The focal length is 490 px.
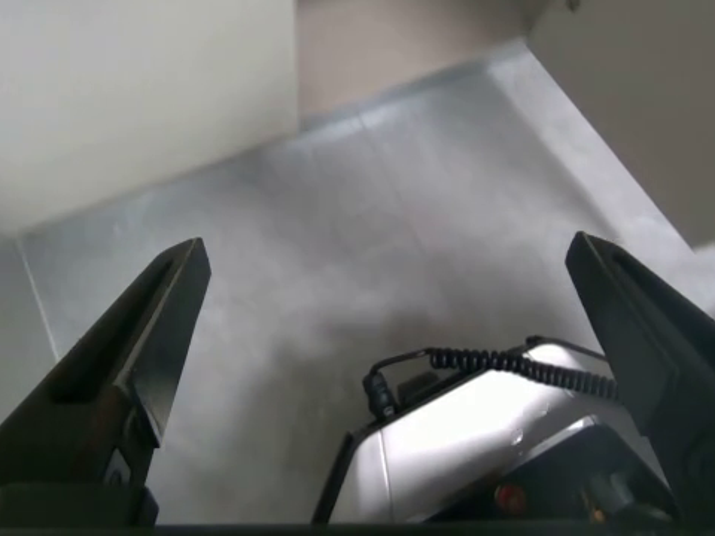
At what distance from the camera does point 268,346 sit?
699 millimetres

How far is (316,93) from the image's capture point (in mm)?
654

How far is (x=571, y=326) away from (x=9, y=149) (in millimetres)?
742

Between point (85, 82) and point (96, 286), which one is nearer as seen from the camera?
point (85, 82)

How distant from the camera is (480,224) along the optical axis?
77.2 cm

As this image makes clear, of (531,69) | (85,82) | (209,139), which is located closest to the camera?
(85,82)

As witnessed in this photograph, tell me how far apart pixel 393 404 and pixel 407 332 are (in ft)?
0.759

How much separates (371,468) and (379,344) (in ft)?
0.848

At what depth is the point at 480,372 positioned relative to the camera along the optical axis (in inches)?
18.91

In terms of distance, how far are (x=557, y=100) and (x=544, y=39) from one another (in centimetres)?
15.5

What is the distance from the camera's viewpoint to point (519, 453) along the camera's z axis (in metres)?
0.487

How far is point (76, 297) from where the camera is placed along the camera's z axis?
0.679 m

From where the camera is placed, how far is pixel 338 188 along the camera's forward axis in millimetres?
756

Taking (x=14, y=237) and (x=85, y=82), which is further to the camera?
(x=14, y=237)

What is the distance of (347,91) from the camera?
66.1 cm

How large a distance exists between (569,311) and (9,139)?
737 mm

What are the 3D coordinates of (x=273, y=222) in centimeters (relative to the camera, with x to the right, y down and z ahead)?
(-12.6, -6.8, 73.5)

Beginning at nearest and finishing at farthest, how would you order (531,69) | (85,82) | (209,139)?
(85,82) → (209,139) → (531,69)

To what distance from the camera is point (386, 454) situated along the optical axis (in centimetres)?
46.9

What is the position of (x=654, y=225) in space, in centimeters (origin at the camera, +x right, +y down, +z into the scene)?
(49.3, -7.0, 80.5)

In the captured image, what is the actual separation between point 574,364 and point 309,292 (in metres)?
0.375

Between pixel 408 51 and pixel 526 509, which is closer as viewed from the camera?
pixel 526 509

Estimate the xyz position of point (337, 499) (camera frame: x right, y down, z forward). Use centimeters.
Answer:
(-1.9, 22.2, 46.2)
